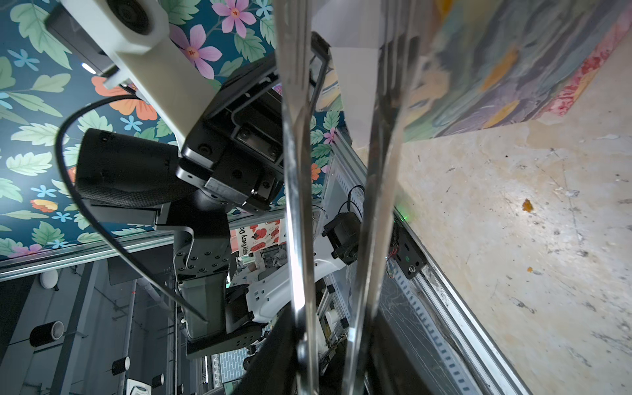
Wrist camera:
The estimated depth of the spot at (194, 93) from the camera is six inches.
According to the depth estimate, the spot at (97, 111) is sixteen inches from the camera.
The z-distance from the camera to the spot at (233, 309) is fifteen inches.
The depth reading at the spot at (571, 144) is nine inches.
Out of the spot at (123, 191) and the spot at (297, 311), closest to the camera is the spot at (297, 311).
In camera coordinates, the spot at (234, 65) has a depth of eighteen inches.
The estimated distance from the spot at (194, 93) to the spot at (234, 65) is fourteen inches.
